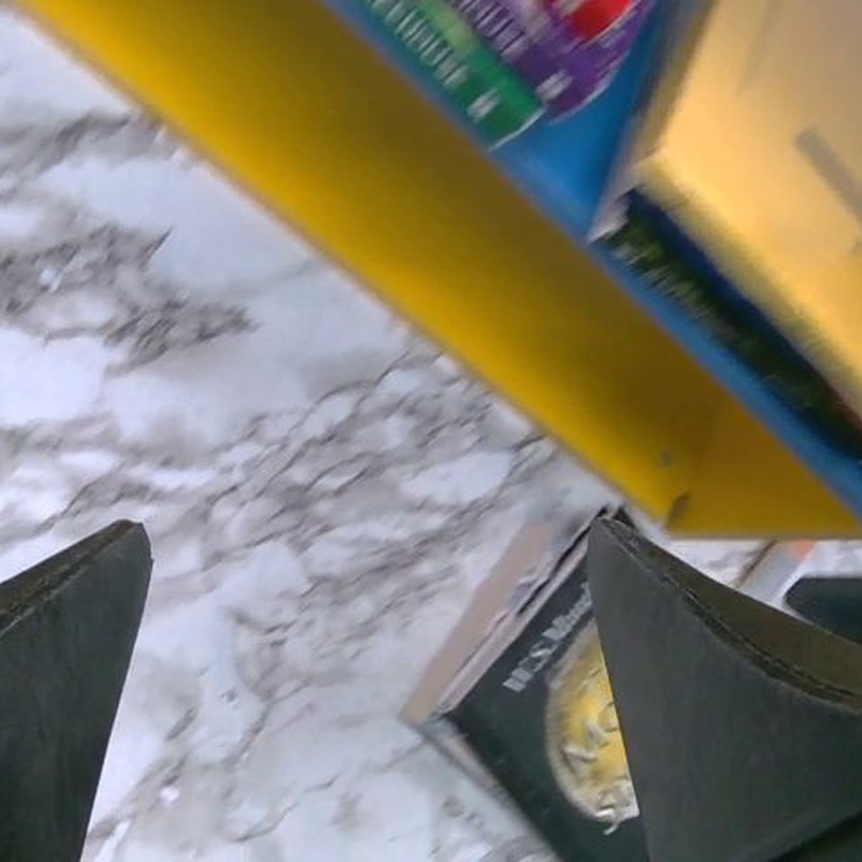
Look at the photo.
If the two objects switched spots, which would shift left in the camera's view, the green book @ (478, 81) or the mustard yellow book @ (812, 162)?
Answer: the mustard yellow book
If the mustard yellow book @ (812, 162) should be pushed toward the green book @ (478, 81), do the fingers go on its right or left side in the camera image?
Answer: right
